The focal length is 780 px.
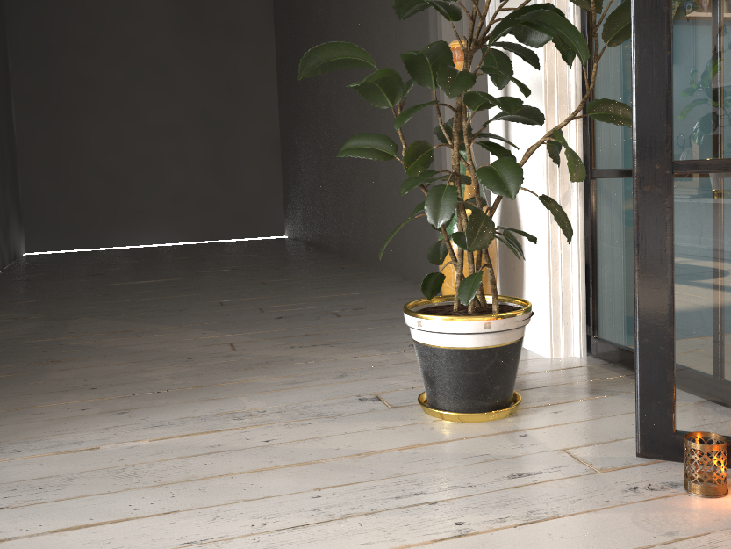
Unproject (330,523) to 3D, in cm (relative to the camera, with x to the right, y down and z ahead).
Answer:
(-7, 48, 153)

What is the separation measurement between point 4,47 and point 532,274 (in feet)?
20.8

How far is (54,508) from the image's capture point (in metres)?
1.66

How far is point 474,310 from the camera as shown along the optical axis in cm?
214

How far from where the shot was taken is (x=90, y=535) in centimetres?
153

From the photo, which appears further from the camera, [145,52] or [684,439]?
[145,52]

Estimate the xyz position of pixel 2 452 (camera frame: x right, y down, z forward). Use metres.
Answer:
(-0.93, 0.45, 2.01)

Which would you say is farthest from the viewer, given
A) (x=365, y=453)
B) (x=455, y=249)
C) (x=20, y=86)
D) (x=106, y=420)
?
(x=20, y=86)

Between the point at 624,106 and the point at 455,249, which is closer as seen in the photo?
the point at 624,106

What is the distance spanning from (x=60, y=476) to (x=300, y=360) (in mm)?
1128

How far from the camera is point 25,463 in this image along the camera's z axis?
1935 mm

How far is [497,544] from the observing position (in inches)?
56.2

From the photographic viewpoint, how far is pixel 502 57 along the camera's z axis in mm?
2188

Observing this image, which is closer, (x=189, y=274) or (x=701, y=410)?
(x=701, y=410)

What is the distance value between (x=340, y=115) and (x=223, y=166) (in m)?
2.64

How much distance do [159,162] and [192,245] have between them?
985mm

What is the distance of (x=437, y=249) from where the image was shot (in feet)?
7.73

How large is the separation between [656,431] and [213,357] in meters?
1.72

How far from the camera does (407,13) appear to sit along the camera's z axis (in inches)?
89.1

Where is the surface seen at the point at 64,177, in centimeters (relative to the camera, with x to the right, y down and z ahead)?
(-304, -97, 780)

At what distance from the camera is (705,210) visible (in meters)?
1.64

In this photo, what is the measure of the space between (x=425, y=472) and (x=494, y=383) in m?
0.41

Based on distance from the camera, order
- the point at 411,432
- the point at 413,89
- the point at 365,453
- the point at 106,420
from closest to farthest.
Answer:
the point at 365,453 → the point at 411,432 → the point at 106,420 → the point at 413,89
